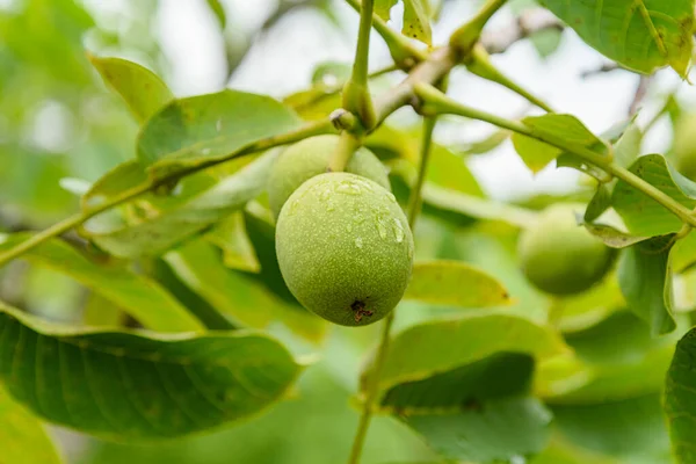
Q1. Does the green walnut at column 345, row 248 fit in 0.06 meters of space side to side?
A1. Yes.

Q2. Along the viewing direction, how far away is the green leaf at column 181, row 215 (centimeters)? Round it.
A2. The green leaf at column 181, row 215 sits about 44 centimeters away.

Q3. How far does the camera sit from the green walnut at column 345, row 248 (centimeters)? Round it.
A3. The green walnut at column 345, row 248 sits about 36 centimeters away.

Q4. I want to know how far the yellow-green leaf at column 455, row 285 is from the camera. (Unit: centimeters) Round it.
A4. Roughly 48 centimeters.

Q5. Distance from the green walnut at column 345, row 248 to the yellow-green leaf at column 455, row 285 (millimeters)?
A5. Roughly 134 millimeters.

